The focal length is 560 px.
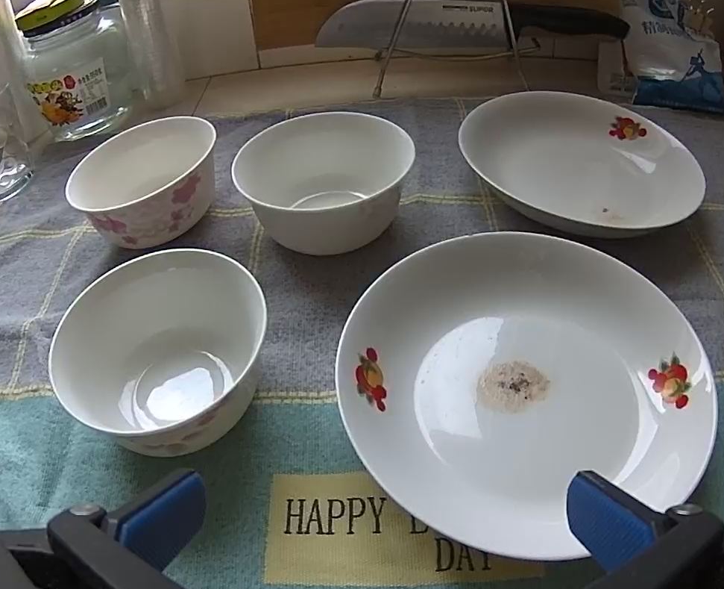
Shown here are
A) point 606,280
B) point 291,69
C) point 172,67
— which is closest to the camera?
point 606,280

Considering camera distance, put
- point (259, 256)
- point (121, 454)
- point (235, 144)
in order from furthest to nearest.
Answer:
point (235, 144)
point (259, 256)
point (121, 454)

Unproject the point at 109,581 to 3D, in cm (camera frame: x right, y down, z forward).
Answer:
(-3.8, 4.1, 6.8)

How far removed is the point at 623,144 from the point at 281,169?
0.274 meters

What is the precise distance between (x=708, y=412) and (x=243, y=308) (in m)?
0.230

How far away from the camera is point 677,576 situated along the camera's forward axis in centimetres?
6.7

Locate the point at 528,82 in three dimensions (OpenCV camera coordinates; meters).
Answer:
(0.166, -0.219, 0.520)

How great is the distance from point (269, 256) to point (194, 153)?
0.354 feet

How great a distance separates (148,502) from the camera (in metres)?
0.108

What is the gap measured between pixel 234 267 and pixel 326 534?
13.5cm

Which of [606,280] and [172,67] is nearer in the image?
[606,280]

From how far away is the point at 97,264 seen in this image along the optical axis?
14.20 inches

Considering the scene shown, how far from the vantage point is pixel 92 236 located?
0.385 m

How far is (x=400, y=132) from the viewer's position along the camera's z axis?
1.141 ft

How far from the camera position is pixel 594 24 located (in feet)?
1.509

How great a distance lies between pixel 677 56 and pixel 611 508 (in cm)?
52.8

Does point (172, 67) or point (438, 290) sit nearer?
point (438, 290)

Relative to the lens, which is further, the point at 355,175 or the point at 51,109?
the point at 51,109

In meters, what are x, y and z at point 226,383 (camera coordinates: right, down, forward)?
(-0.069, 0.044, 0.274)

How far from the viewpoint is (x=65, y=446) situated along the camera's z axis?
10.23 inches

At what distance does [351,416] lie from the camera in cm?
23.2

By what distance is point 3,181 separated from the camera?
17.25 inches

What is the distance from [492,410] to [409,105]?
318mm
